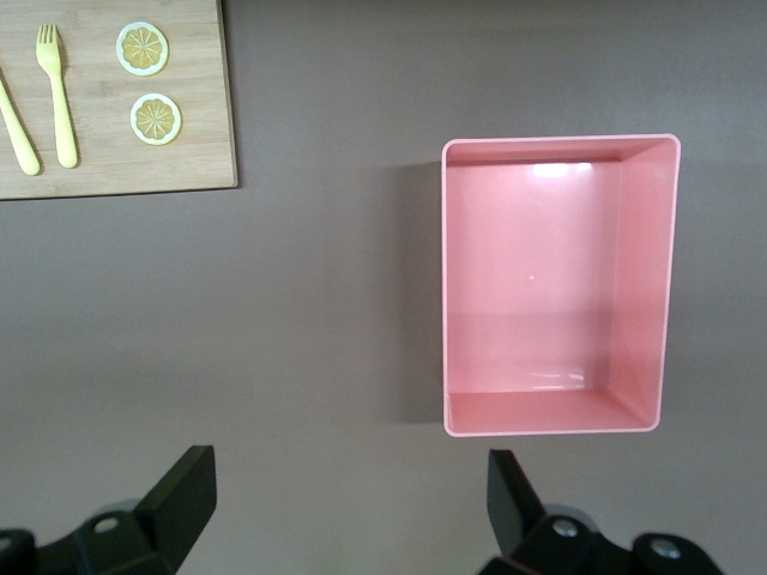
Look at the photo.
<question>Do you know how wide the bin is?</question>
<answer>254 mm</answer>
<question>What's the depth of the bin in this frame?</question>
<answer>536 mm</answer>
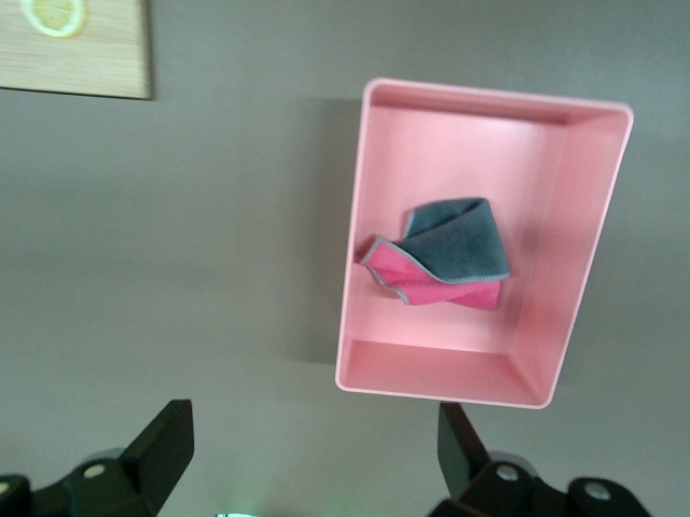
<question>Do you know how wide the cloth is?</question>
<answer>119 mm</answer>
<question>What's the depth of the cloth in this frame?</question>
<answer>493 mm</answer>
